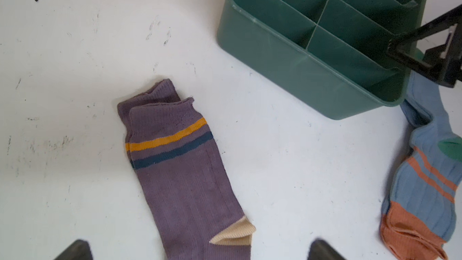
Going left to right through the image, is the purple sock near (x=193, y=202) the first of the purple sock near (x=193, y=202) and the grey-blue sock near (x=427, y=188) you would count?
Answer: yes
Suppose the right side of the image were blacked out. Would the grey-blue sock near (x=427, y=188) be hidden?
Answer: yes
